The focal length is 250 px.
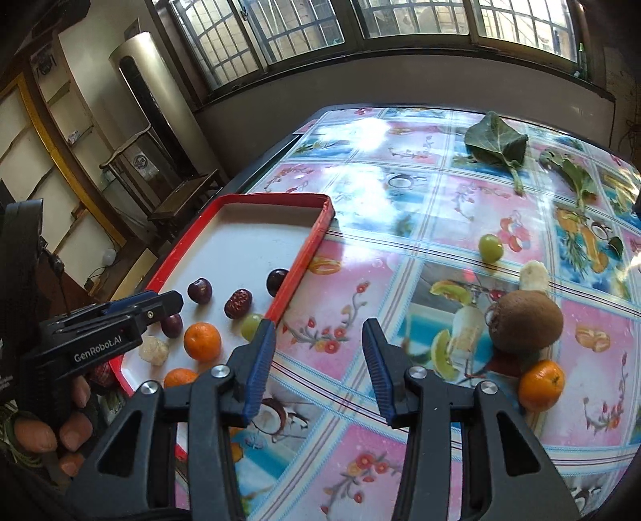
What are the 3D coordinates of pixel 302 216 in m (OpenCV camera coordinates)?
(-0.018, -0.057, 0.291)

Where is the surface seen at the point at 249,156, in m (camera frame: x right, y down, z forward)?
(-0.522, -0.830, 1.717)

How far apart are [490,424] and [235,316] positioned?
0.21 metres

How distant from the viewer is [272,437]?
0.15 meters

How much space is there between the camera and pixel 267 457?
0.458 ft

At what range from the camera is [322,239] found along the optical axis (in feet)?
0.87

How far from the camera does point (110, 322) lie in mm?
100

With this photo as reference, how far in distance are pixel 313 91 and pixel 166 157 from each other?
3.491ft

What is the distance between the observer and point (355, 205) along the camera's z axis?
28.6cm

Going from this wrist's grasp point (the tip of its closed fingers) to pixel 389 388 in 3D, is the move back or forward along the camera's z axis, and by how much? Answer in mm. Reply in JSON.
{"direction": "back", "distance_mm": 58}

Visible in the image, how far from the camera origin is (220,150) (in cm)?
176.5

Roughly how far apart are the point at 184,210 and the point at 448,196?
129.7cm

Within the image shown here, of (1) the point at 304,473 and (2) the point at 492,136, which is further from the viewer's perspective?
(2) the point at 492,136

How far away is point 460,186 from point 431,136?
147 mm

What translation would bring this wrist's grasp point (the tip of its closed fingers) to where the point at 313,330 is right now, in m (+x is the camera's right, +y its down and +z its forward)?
(-0.004, 0.019, 0.072)

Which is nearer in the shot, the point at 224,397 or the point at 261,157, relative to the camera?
the point at 224,397

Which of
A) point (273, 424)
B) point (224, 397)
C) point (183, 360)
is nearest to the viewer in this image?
point (224, 397)

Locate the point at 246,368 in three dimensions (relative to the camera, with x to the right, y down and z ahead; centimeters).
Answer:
(-2.5, 3.7, 8.0)

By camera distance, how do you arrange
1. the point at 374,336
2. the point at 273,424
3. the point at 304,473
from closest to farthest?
the point at 374,336, the point at 304,473, the point at 273,424

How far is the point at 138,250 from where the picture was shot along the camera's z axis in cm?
139.5

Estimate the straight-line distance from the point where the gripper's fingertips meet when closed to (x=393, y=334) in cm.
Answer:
7.6

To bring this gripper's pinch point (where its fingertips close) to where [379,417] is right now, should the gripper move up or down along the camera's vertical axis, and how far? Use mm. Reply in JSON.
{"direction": "down", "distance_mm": 68}

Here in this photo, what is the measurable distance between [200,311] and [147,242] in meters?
1.66

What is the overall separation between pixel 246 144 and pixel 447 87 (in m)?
1.41

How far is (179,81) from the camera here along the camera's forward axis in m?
1.27

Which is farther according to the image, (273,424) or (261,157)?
(261,157)

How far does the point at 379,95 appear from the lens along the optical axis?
0.99 metres
